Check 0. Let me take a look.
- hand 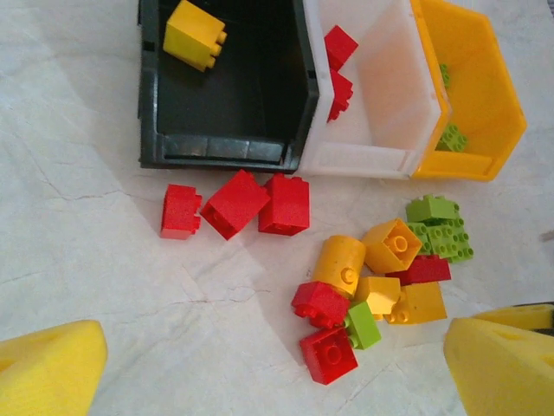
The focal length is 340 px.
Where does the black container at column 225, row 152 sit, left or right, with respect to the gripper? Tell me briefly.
Confirmed: left.
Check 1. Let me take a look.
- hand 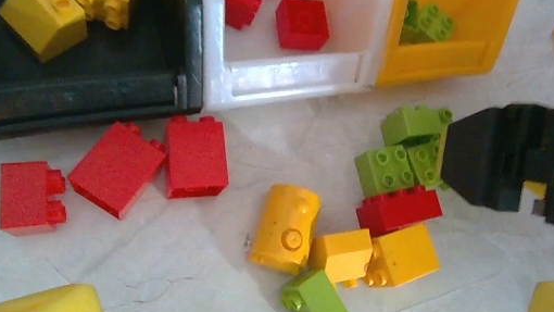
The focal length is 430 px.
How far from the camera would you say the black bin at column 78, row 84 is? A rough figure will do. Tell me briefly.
Estimated at 0.21 m.
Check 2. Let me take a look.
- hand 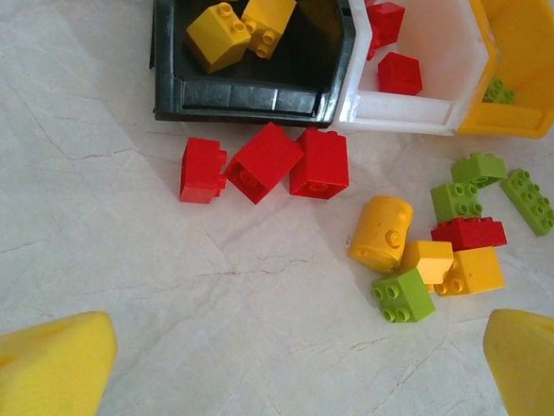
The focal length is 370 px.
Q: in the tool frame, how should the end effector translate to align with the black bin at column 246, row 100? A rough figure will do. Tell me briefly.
It needs 0.03 m left and 0.02 m up.
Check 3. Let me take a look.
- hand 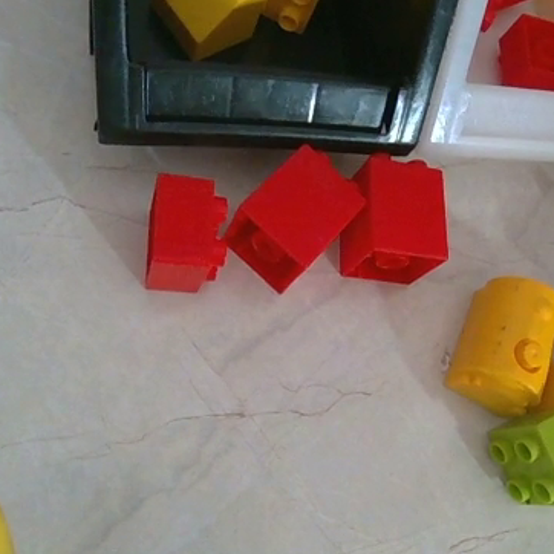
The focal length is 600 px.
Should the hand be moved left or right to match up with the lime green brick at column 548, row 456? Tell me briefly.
I'm going with right.
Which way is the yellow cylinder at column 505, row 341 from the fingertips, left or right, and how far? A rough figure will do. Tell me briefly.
0.08 m right, approximately.
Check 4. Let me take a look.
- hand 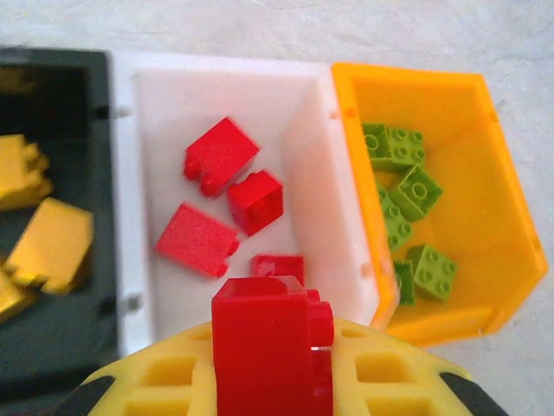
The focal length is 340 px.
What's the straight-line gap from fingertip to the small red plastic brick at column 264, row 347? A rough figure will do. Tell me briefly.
approx 0.04 m
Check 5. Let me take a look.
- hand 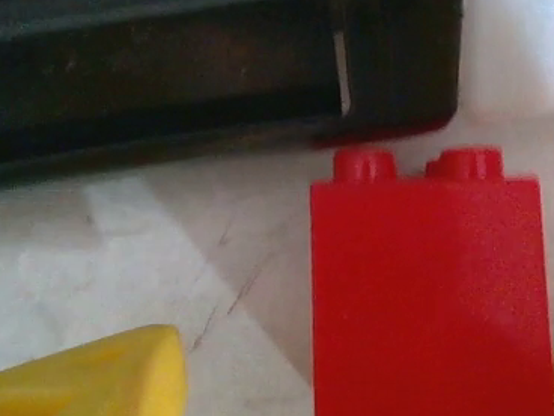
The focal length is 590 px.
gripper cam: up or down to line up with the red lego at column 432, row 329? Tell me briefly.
The gripper should go up.
